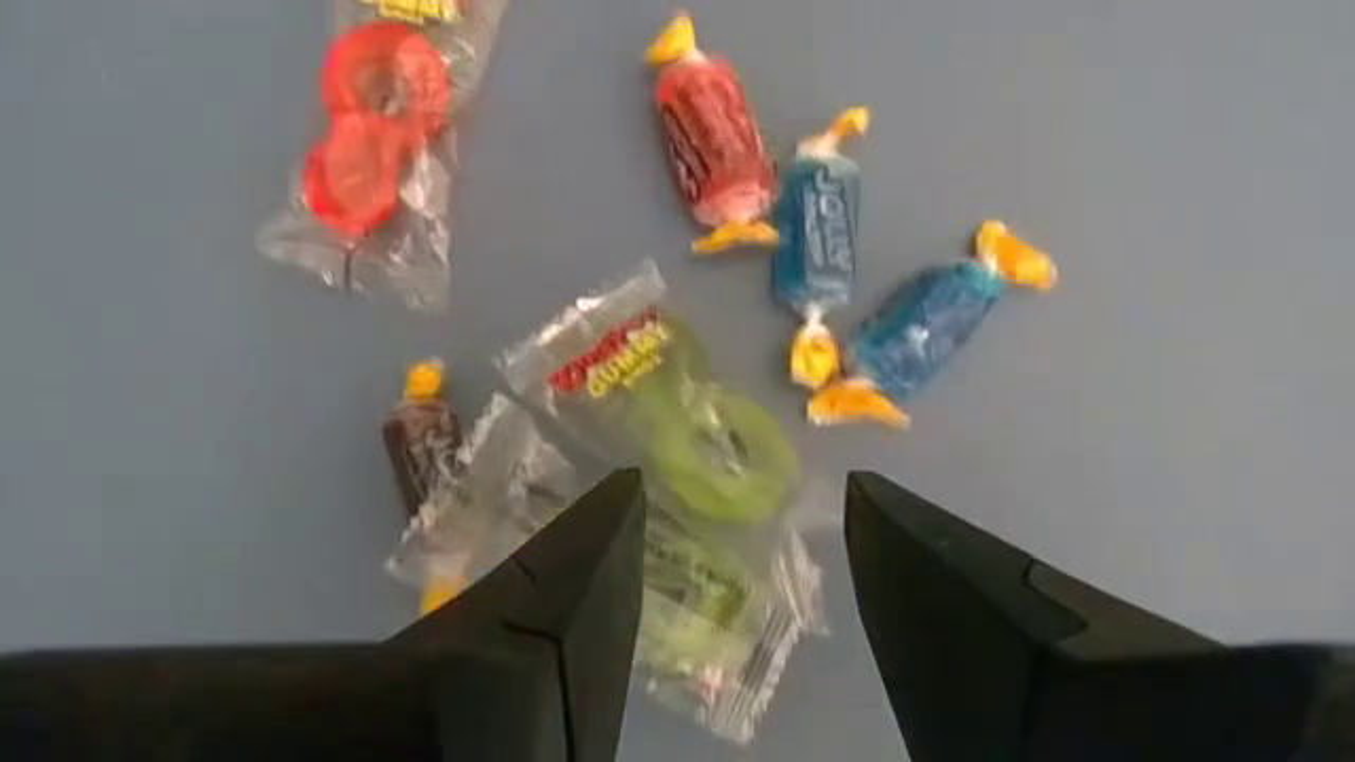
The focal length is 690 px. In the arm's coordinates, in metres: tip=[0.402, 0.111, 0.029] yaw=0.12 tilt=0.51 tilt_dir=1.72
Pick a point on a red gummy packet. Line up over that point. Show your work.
Red gummy packet: at (373, 138)
Going straight down, the gripper lands at: (738, 499)
Gap right in the image ≈ -0.076 m
Gap up in the image ≈ 0.074 m
Image right, in the arm's axes = (cos(yaw), sin(yaw)) = (cos(0.12), sin(0.12)) = (0.993, 0.120)
Image up, in the arm's axes = (-sin(yaw), cos(yaw)) = (-0.120, 0.993)
Move = gap right × image right + gap up × image up = -0.076 × (0.993, 0.120) + 0.074 × (-0.120, 0.993) = (-0.084, 0.064) m
Target = tip + move = (0.402, 0.111) + (-0.084, 0.064) = (0.318, 0.175) m
Distance to move = √((-0.084)² + 0.064²) = 0.106 m
Lined up already (within 0.02 m)? 0.106 ≥ 0.02, so no
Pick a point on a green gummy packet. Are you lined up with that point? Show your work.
Green gummy packet: at (682, 449)
Going straight down, the gripper lands at: (738, 499)
Gap right in the image ≈ -0.012 m
Gap up in the image ≈ 0.009 m
Image right, in the arm's axes = (cos(yaw), sin(yaw)) = (cos(0.12), sin(0.12)) = (0.993, 0.120)
Image up, in the arm's axes = (-sin(yaw), cos(yaw)) = (-0.120, 0.993)
Move = gap right × image right + gap up × image up = -0.012 × (0.993, 0.120) + 0.009 × (-0.120, 0.993) = (-0.013, 0.007) m
Target = tip + move = (0.402, 0.111) + (-0.013, 0.007) = (0.389, 0.118) m
Distance to move = √((-0.013)² + 0.007²) = 0.015 m
Lined up (within 0.02 m)? 0.015 < 0.02, so yes
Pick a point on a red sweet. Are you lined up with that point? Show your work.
Red sweet: at (710, 138)
Going straight down, the gripper lands at: (738, 499)
Gap right in the image ≈ -0.006 m
Gap up in the image ≈ 0.073 m
Image right, in the arm's axes = (cos(yaw), sin(yaw)) = (cos(0.12), sin(0.12)) = (0.993, 0.120)
Image up, in the arm's axes = (-sin(yaw), cos(yaw)) = (-0.120, 0.993)
Move = gap right × image right + gap up × image up = -0.006 × (0.993, 0.120) + 0.073 × (-0.120, 0.993) = (-0.015, 0.072) m
Target = tip + move = (0.402, 0.111) + (-0.015, 0.072) = (0.387, 0.183) m
Distance to move = √((-0.015)² + 0.072²) = 0.074 m
Lined up (within 0.02 m)? 0.074 ≥ 0.02, so no
